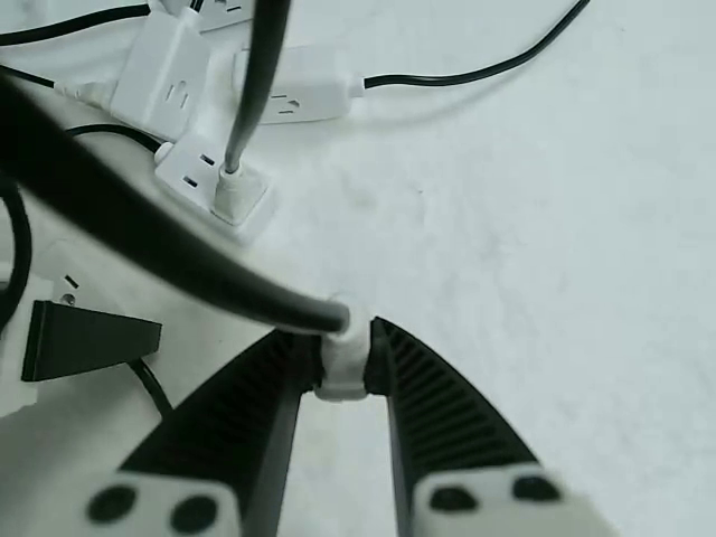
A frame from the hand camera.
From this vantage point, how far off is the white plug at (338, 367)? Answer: 0.12 meters
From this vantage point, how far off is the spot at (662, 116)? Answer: 0.24 meters
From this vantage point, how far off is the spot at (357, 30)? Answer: 0.25 meters
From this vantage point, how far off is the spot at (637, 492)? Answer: 0.20 meters
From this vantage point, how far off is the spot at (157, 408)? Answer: 0.21 meters
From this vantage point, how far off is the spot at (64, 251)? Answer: 0.21 meters
